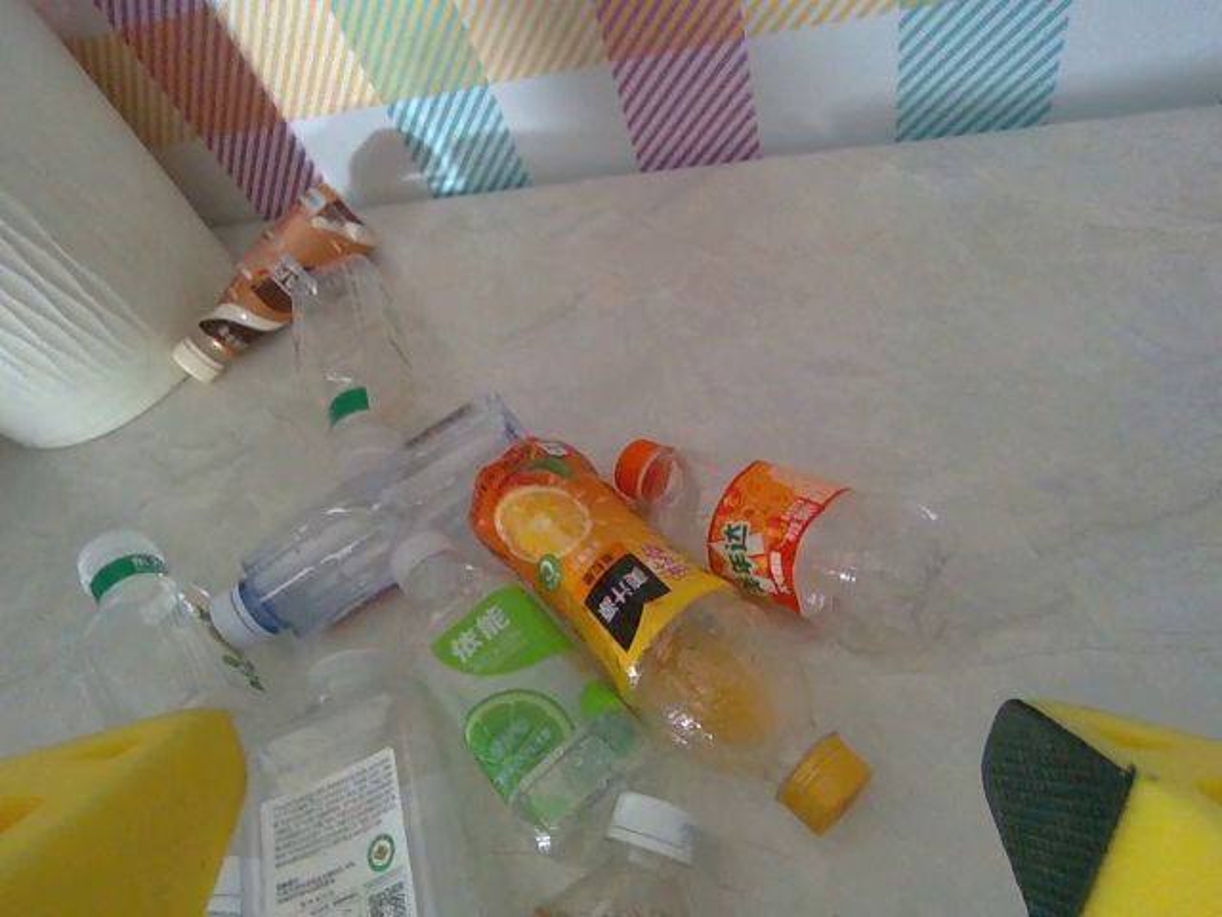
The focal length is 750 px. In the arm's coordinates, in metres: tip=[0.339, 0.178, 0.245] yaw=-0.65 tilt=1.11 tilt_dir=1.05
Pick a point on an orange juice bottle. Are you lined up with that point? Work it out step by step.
Orange juice bottle: pixel (701, 663)
Spot straight below the gripper: (781, 915)
Error right in the picture ≈ -0.013 m
Error up in the picture ≈ 0.077 m
Picture right, in the arm's axes = (cos(yaw), sin(yaw)) = (cos(-0.65), sin(-0.65)) = (0.796, -0.605)
Picture up, in the arm's axes = (-sin(yaw), cos(yaw)) = (0.605, 0.796)
Move = error right × picture right + error up × picture up = -0.013 × (0.796, -0.605) + 0.077 × (0.605, 0.796) = (0.036, 0.069) m
New position = tip + move = (0.339, 0.178) + (0.036, 0.069) = (0.375, 0.247) m
Length of the move = √(0.036² + 0.069²) = 0.078 m
Lined up (within 0.02 m)? 0.078 ≥ 0.02, so no
